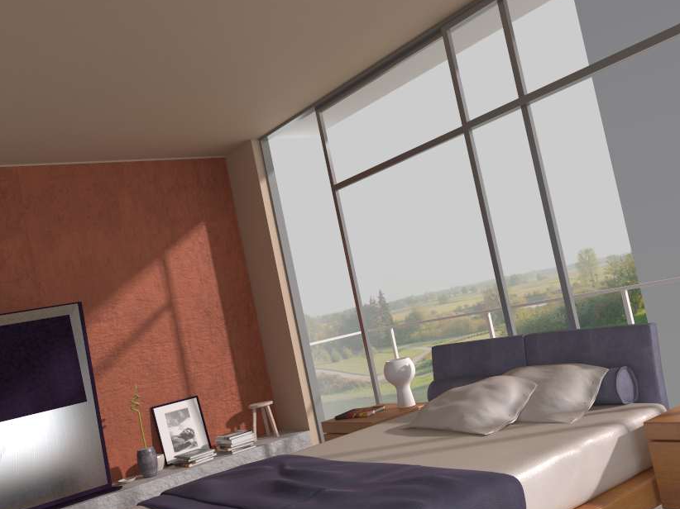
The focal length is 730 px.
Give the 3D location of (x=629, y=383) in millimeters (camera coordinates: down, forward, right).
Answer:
(652, 3626, 1459)

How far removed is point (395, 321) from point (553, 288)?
5226mm

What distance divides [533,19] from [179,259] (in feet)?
66.4

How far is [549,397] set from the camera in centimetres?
368

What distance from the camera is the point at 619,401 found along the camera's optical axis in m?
3.60

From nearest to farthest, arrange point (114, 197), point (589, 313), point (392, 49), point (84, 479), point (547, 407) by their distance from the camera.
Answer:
point (547, 407)
point (392, 49)
point (84, 479)
point (114, 197)
point (589, 313)

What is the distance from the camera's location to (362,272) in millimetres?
24028

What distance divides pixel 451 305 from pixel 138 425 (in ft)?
58.7

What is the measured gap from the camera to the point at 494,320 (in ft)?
77.4

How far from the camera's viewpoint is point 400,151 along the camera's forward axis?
2418 cm

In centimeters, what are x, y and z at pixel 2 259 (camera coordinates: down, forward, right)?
(4, 633, -285)

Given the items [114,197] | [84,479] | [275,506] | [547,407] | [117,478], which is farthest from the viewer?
[114,197]

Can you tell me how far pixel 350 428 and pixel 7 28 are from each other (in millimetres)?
3191

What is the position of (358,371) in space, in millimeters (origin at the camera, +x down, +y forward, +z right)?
(3814, 23830, 611)

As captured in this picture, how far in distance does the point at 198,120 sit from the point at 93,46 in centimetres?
188

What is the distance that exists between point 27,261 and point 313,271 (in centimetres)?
1783

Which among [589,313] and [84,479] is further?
[589,313]

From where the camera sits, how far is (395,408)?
5202mm

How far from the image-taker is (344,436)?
4457mm

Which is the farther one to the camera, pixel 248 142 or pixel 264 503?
pixel 248 142

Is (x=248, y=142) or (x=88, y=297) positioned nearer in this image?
(x=88, y=297)

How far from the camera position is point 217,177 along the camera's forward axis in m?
7.62

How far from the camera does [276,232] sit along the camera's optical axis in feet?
23.7
